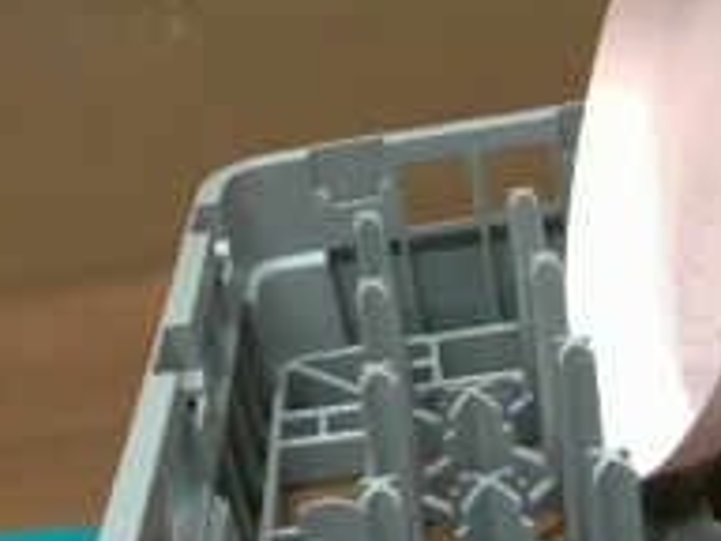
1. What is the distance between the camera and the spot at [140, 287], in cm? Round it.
64 cm
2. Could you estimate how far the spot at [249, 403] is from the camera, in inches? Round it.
16 in
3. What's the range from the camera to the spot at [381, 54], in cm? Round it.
59 cm
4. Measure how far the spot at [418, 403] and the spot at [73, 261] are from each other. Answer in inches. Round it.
11 in
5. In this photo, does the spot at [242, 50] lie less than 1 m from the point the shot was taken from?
Yes
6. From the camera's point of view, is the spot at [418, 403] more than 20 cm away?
Yes
